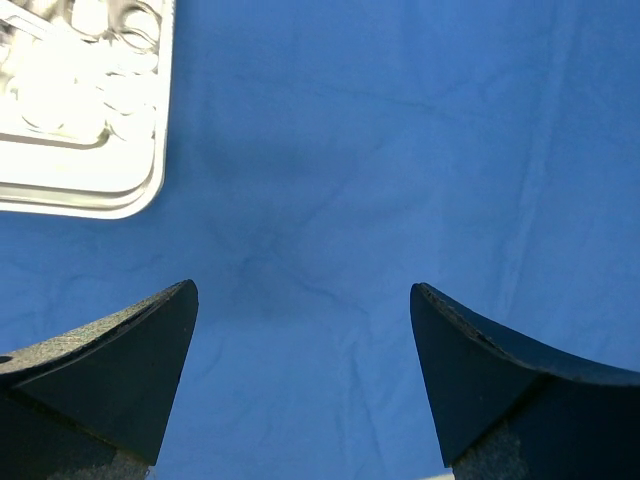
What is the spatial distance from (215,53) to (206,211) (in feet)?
0.34

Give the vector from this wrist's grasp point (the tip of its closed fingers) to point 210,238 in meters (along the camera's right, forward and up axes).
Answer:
(-0.071, 0.130, 0.021)

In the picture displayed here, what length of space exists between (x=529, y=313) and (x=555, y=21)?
0.885ft

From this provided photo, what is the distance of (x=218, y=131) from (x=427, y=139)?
0.534 ft

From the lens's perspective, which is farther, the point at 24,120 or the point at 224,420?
the point at 224,420

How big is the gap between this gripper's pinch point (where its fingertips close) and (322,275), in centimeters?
16.7

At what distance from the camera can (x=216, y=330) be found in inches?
11.80

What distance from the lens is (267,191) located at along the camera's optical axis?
28.4 centimetres

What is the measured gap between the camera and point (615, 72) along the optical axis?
35.7cm

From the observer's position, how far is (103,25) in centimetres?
22.5

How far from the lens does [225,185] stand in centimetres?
27.3

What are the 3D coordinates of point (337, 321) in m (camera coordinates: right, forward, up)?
(0.016, 0.332, -0.065)

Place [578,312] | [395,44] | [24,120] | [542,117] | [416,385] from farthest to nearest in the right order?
[578,312]
[416,385]
[542,117]
[395,44]
[24,120]

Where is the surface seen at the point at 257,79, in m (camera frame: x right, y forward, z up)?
(-0.040, 0.262, 0.110)

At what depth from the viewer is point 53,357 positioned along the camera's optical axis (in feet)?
0.25

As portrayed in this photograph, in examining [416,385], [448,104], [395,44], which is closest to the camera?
[395,44]

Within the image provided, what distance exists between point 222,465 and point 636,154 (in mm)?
495

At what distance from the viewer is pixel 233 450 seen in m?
0.33

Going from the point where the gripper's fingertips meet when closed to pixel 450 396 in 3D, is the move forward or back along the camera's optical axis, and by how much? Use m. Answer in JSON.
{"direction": "back", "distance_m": 0.043}

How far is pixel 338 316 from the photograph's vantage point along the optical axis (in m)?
0.33

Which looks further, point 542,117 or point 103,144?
point 542,117

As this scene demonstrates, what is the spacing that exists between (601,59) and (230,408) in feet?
1.46

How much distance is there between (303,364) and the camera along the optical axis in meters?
0.33

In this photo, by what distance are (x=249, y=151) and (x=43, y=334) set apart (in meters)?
0.19

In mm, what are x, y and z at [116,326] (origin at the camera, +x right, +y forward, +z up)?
(-50, 96, -20)

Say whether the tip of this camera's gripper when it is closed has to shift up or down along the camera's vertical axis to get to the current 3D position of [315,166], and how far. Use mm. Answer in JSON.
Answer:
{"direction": "up", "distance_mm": 75}

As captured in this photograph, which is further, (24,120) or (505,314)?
(505,314)
